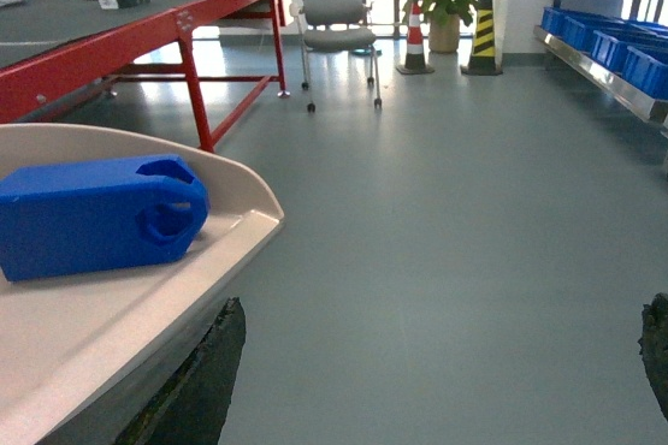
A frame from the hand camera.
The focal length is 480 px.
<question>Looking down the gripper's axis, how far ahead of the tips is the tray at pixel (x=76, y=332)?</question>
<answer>8 centimeters more.</answer>
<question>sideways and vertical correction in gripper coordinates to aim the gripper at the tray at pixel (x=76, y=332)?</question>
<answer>Shift 15 centimeters to the left and 9 centimeters down.</answer>
